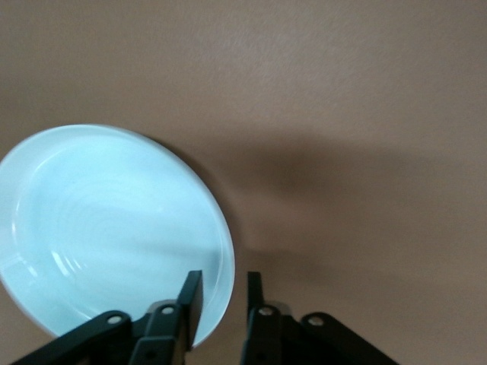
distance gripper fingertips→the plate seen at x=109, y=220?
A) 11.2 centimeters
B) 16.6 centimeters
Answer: A) 11.2 centimeters
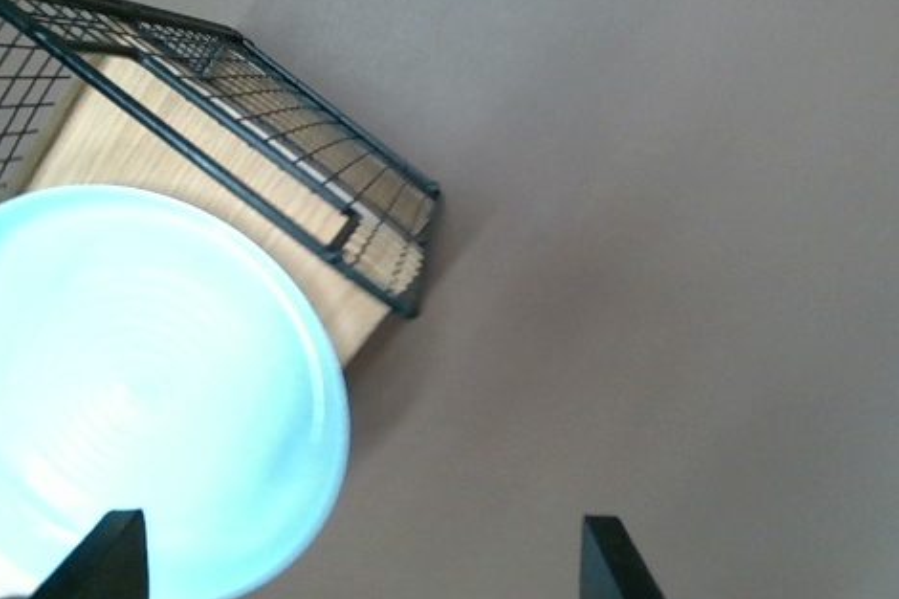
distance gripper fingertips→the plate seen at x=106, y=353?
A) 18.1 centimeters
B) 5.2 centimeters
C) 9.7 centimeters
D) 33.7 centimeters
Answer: A) 18.1 centimeters
